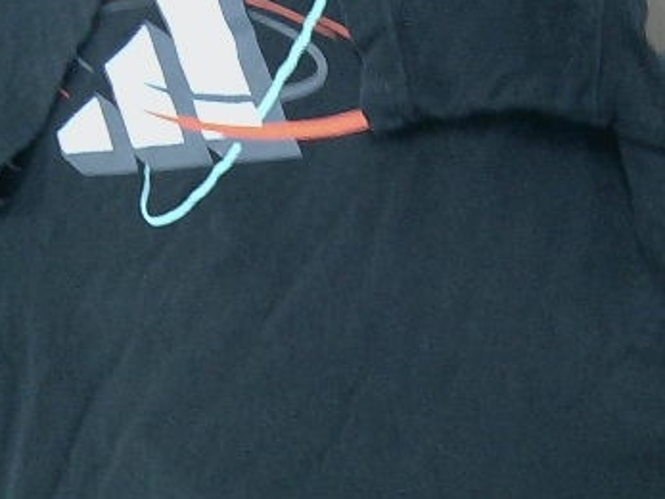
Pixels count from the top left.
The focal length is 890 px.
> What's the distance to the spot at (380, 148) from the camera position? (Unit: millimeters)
That's 401 mm.
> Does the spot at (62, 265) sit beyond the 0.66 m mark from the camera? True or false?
false
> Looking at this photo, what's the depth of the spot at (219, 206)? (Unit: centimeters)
Estimated at 44.7 cm.
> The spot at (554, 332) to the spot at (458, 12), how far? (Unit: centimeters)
13.9 cm or so.
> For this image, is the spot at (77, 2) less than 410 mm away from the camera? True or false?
false
